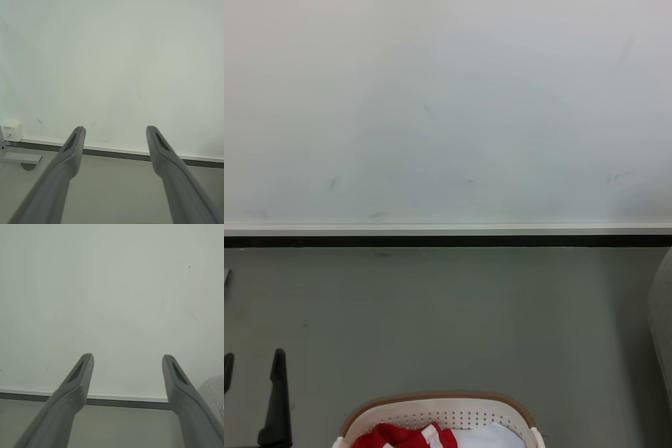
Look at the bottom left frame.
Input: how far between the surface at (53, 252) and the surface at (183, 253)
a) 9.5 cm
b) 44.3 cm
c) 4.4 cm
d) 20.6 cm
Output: b) 44.3 cm
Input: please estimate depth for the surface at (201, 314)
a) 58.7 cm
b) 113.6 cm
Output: a) 58.7 cm
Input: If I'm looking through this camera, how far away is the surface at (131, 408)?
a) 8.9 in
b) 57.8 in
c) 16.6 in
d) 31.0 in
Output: d) 31.0 in
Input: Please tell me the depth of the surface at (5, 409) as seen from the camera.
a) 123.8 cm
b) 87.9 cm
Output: b) 87.9 cm
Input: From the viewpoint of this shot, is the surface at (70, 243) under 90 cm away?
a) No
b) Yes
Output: b) Yes
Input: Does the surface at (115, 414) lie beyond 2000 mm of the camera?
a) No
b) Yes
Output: a) No
